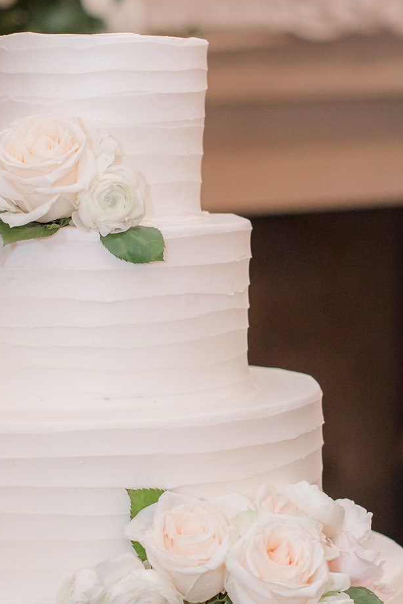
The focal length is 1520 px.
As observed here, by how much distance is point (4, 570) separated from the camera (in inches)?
55.0

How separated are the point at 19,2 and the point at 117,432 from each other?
178 cm

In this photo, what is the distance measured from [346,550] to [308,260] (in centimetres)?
329

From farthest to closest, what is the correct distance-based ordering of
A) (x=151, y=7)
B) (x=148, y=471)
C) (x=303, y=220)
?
(x=303, y=220)
(x=151, y=7)
(x=148, y=471)

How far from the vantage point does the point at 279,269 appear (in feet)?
15.2

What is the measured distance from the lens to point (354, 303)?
187 inches

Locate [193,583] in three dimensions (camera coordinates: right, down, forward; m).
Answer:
(-0.01, 0.25, 1.34)

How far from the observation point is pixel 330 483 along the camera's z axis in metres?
4.57

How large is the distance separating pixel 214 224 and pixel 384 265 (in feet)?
10.9

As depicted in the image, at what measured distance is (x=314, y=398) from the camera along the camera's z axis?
1.57 meters

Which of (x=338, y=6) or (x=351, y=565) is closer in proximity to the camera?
(x=351, y=565)

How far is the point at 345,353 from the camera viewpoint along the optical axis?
475cm

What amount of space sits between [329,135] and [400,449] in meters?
1.01

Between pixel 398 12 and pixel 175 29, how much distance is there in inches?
25.0

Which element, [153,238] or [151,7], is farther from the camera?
[151,7]

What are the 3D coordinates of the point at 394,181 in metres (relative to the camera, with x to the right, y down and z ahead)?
(0.59, -0.37, 4.77)

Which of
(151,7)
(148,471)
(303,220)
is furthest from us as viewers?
(303,220)

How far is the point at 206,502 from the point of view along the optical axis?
1.38 m

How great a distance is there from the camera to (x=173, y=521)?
4.39ft

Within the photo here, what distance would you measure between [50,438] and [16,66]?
1.30 feet

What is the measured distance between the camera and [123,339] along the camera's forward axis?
146 centimetres

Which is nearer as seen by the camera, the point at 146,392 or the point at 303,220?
the point at 146,392

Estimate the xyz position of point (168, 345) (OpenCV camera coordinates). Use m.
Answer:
(-0.03, 0.04, 1.48)
